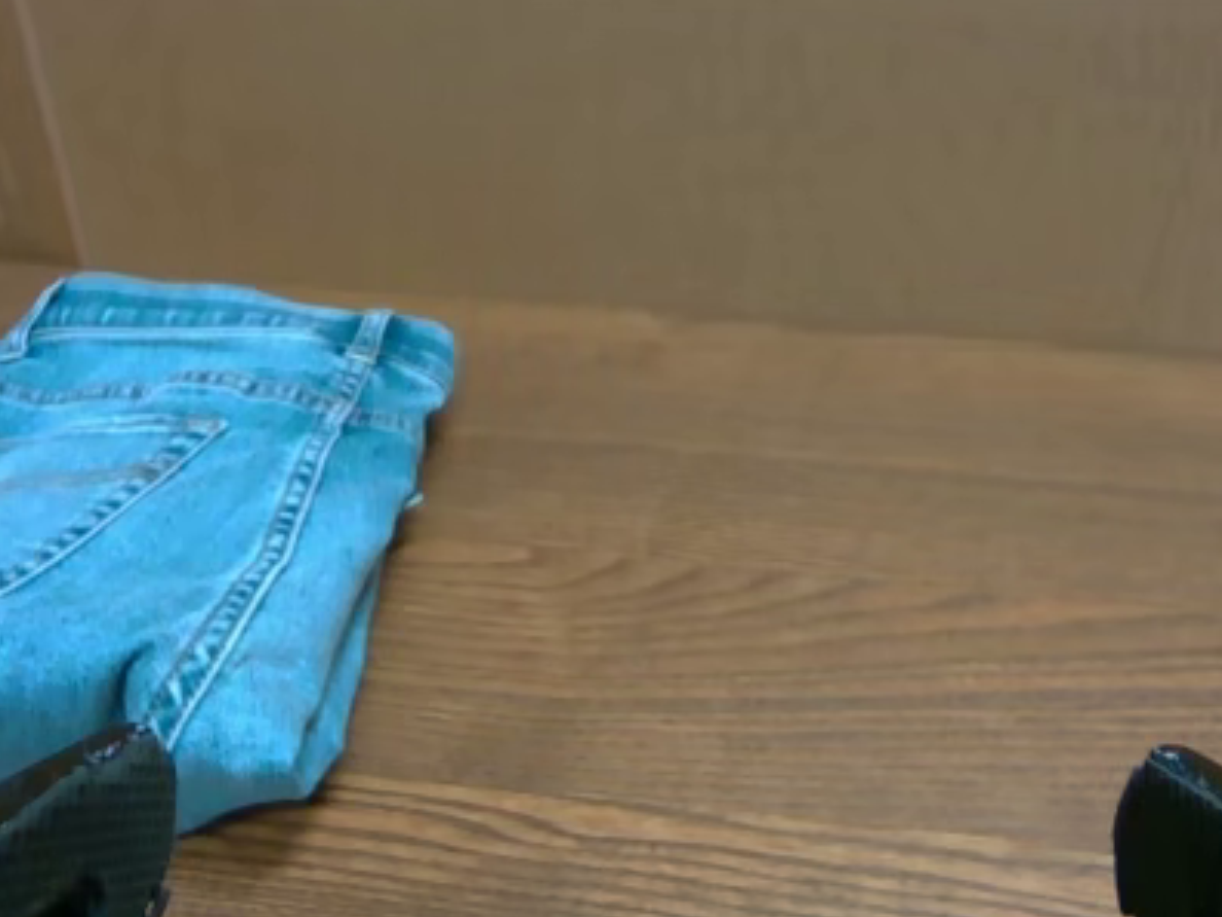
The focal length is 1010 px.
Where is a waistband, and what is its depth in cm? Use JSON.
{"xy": [106, 304], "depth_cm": 46.0}
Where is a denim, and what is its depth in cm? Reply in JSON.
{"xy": [91, 560], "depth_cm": 30.8}
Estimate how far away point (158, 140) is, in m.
0.606
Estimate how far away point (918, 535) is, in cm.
42.8
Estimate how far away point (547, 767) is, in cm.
31.1
